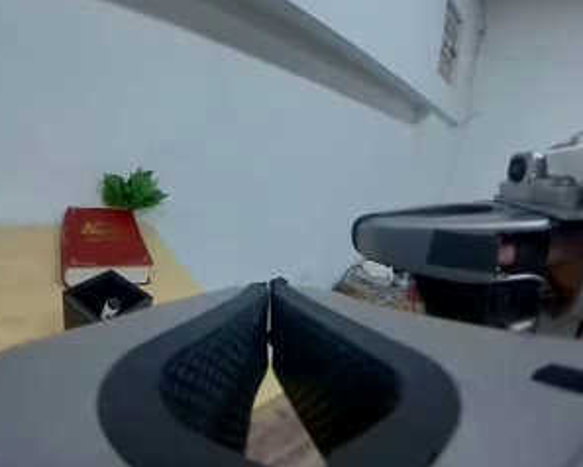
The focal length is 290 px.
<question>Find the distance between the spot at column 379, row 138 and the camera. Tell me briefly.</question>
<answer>The z-distance from the camera to the spot at column 379, row 138 is 1668 millimetres.</answer>
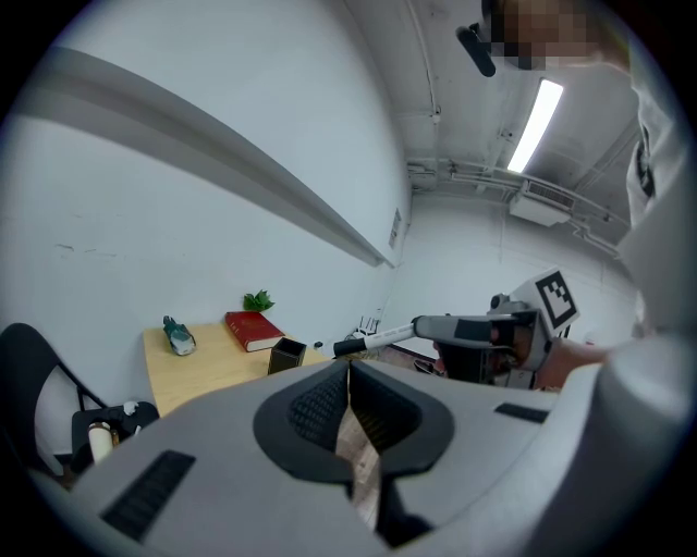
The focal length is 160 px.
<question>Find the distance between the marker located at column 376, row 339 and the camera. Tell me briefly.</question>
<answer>The z-distance from the camera to the marker located at column 376, row 339 is 188 millimetres.</answer>
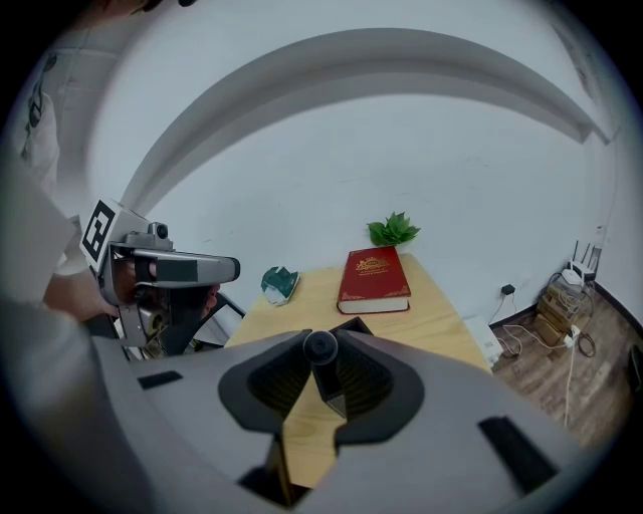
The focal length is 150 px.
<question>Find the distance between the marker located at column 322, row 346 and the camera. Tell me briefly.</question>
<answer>The z-distance from the camera to the marker located at column 322, row 346 is 97 millimetres.</answer>
